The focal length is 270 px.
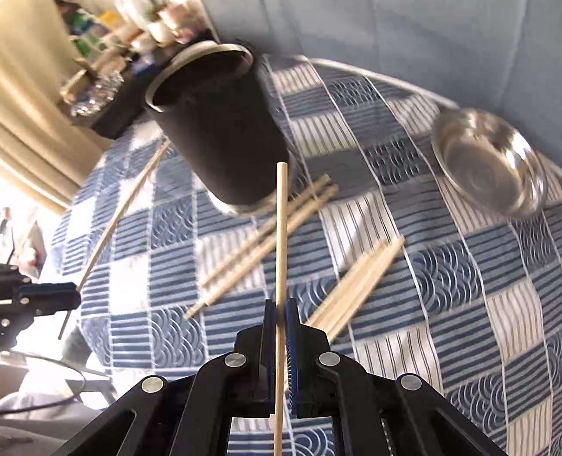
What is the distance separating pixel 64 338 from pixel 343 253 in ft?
1.427

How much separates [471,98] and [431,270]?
266 mm

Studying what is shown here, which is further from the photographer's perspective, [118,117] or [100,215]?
[118,117]

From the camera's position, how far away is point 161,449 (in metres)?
0.046

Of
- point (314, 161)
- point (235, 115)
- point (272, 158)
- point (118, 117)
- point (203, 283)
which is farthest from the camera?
point (118, 117)

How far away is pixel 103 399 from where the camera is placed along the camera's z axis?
24.0cm

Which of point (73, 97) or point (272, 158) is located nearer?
point (272, 158)

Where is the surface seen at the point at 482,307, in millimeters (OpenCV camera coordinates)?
(205, 76, 203)

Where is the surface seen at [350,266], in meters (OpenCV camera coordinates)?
(0.069, 0.038, 0.256)

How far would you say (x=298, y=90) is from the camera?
1.290ft

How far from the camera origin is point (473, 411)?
6.27 inches

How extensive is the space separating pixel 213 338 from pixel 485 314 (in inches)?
11.15

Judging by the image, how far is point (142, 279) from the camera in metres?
0.305

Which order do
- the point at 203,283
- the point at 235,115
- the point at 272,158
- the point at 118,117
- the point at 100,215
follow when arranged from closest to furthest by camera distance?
the point at 235,115 → the point at 272,158 → the point at 203,283 → the point at 100,215 → the point at 118,117

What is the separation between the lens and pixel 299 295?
0.255 metres

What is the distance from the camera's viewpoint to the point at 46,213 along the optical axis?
802 mm

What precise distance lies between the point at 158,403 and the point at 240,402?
0.076 ft

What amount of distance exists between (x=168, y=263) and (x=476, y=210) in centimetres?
37.3

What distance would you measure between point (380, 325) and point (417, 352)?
0.046 m

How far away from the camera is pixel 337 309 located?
238 mm

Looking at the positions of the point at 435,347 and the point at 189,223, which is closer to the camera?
the point at 435,347

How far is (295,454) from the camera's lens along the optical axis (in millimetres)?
183

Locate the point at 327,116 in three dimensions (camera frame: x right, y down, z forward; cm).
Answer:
(6.7, -15.8, 35.3)
